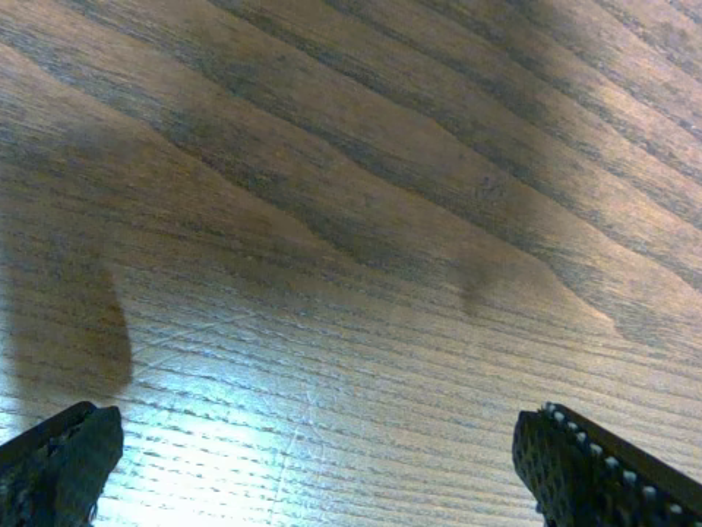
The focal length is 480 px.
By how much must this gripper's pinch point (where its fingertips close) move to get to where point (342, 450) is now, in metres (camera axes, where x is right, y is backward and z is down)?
(0.005, -0.027, 0.014)

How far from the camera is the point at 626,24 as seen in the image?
12.1cm

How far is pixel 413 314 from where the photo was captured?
12.0 cm

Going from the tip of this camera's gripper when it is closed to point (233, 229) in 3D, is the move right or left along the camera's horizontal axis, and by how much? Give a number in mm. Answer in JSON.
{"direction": "left", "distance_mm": 19}

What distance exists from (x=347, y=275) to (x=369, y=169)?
2.5 cm

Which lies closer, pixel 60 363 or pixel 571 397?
pixel 60 363

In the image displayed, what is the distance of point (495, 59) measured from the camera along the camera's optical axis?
113mm

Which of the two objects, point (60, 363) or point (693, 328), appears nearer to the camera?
point (60, 363)

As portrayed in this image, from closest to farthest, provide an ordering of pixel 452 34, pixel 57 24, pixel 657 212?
pixel 57 24 < pixel 452 34 < pixel 657 212

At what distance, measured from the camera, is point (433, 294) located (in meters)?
0.120

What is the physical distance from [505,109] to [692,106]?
5.7cm

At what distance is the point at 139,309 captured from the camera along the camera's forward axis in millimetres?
100

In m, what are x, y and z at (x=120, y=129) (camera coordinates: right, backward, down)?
(-0.046, -0.093, -0.027)

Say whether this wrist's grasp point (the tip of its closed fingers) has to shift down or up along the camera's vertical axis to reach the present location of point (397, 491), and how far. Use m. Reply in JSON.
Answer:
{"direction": "down", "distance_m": 0.028}

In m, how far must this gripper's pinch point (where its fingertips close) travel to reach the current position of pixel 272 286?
0.033

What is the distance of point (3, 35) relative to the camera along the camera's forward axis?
0.274 ft

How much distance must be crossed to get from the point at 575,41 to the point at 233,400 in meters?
0.119

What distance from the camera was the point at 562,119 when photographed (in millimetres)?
121

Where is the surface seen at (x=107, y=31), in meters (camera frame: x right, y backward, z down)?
(-0.047, -0.088, -0.045)

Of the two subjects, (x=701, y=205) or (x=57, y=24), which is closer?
(x=57, y=24)

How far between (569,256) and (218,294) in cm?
9.2

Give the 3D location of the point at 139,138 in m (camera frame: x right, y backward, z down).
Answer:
(-0.043, -0.094, -0.025)

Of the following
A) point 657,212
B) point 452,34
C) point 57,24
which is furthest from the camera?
point 657,212

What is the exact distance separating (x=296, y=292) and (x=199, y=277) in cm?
2.2

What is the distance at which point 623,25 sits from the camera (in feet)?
0.396

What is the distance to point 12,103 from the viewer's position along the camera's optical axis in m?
0.086

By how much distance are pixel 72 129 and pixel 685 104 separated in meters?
0.150
